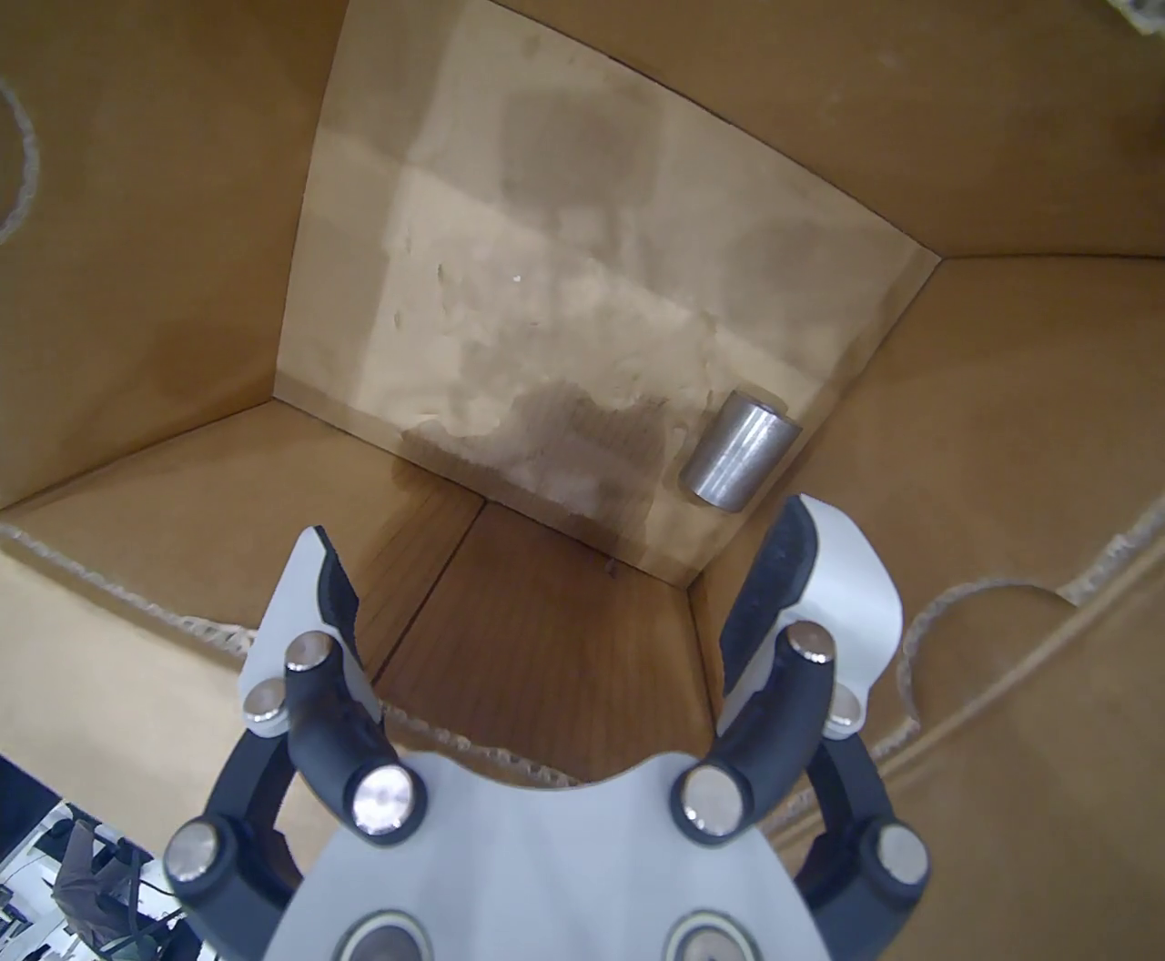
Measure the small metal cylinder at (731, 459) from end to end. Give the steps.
Real size ≈ 6.3 cm
Opposite edges: (701, 502), (773, 402)
Size in the image = sqrt((773 - 701)^2 + (502 - 402)^2) = 123 px
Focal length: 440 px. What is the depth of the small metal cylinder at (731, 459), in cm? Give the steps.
Distance = focal length * real size / size in the image = 440 * 6.3 / 123 = 22.5 cm
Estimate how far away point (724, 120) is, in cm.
18.6
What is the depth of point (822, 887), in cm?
6.6
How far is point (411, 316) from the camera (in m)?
0.24
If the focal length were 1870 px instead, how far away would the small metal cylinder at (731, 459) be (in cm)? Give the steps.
Distance = focal length * real size / size in the image = 1870 * 6.3 / 123 = 95.8 cm
